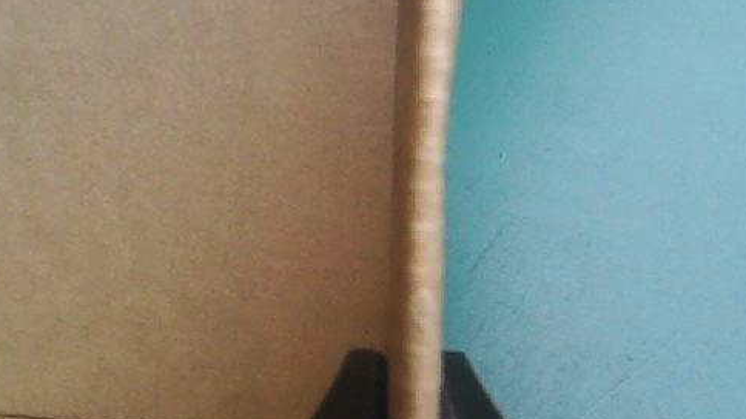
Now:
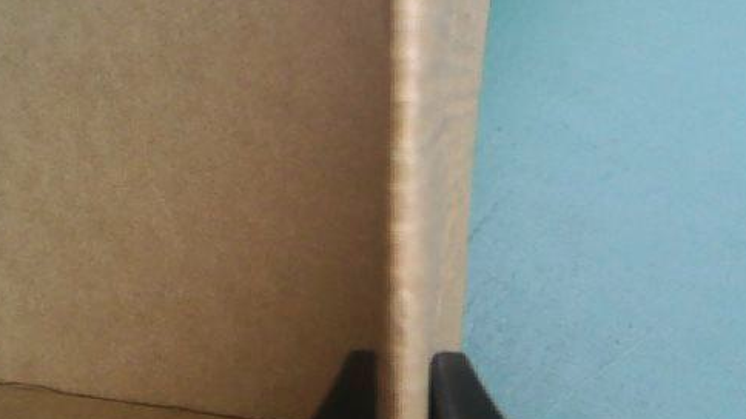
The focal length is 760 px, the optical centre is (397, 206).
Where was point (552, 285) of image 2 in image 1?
[562, 306]
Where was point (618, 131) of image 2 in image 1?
[620, 149]
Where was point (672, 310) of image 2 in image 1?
[686, 323]
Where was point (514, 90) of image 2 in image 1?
[513, 117]
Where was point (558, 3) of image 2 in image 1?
[552, 30]
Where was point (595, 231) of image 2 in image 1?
[602, 249]
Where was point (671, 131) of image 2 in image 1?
[673, 145]
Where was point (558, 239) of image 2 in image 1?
[565, 259]
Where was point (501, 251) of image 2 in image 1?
[509, 275]
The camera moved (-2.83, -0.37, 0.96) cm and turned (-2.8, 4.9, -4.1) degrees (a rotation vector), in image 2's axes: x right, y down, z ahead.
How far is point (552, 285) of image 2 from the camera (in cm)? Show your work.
Same point in image 1: (562, 306)
Lens distortion: small
With the camera's turn undone = (562, 306) rotated by (2.8, -4.9, 4.1) degrees = (488, 276)
Parallax in x = 488 - 552 = -64 px
Pixels from centre = 488 - 397 = 91 px
Depth = (focal length * move right - pixels from centre * move ahead) / parallax = (760 * (-2.83) - 91 * 0.96) / (-64) = (-2150.8 - 87.36) / (-64) = -2238.16 / (-64) = 35.0 cm
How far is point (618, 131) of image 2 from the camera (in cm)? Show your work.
Same point in image 1: (620, 149)
Lens distortion: small
With the camera's turn undone = (620, 149) rotated by (2.8, -4.9, 4.1) degrees = (557, 127)
Parallax in x = 557 - 618 = -61 px
Pixels from centre = 557 - 397 = 160 px
Depth = (focal length * move right - pixels from centre * move ahead) / parallax = (760 * (-2.83) - 160 * 0.96) / (-61) = (-2150.8 - 153.6) / (-61) = -2304.4 / (-61) = 37.8 cm
